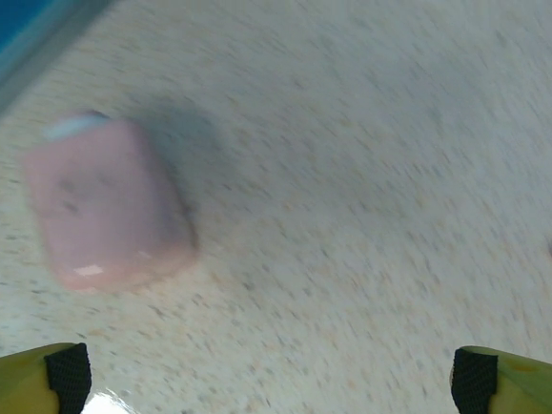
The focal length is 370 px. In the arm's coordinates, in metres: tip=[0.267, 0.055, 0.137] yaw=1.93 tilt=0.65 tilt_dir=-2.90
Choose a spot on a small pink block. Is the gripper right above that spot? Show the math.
Small pink block: pixel (105, 215)
Going straight down, the gripper lands at: (249, 323)
Gap right in the picture ≈ -0.060 m
Gap up in the picture ≈ 0.047 m
Picture right, in the arm's axes = (cos(yaw), sin(yaw)) = (cos(1.93), sin(1.93)) = (-0.352, 0.936)
Picture up, in the arm's axes = (-sin(yaw), cos(yaw)) = (-0.936, -0.352)
Move = gap right · picture right + gap up · picture up = -0.060 · (-0.352, 0.936) + 0.047 · (-0.936, -0.352) = (-0.023, -0.073) m
Goal = tip + move = (0.267, 0.055) + (-0.023, -0.073) = (0.244, -0.018) m
Length of the move = √((-0.023)² + (-0.073)²) = 0.077 m
Lined up (within 0.02 m)? 0.077 ≥ 0.02, so no
